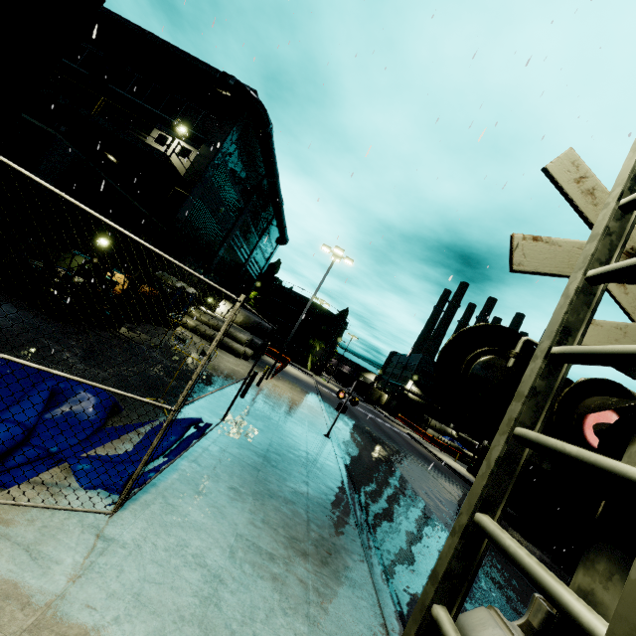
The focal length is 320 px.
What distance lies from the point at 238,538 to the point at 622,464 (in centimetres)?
501

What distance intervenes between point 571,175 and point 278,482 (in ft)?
24.2

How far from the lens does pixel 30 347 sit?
7.31 meters

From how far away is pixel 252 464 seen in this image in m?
7.36

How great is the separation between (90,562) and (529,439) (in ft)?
13.4

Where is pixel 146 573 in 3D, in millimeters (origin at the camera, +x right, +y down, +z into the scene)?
(-1811, 2703, 3359)

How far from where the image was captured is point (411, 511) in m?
11.5

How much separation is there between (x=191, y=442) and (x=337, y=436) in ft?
38.7

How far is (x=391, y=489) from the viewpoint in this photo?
12.8 meters

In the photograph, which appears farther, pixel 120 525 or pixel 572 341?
pixel 120 525

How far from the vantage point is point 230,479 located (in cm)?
616

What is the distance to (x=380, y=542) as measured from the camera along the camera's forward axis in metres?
7.73

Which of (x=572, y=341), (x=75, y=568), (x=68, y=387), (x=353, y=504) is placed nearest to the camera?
(x=572, y=341)

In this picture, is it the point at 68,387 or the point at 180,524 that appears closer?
the point at 180,524

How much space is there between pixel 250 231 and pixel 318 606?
99.4ft

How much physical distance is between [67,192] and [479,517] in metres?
15.2

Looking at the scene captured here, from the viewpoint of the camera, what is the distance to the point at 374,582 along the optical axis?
542cm

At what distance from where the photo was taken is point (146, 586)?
323 cm

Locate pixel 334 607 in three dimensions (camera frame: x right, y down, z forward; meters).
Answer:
(0.23, 3.98, 4.37)

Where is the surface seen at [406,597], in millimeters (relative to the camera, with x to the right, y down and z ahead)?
(1699, 5343, 6074)

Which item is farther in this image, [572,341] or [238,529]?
[238,529]

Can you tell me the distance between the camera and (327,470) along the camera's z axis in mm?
9859

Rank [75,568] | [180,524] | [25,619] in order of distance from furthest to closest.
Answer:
1. [180,524]
2. [75,568]
3. [25,619]
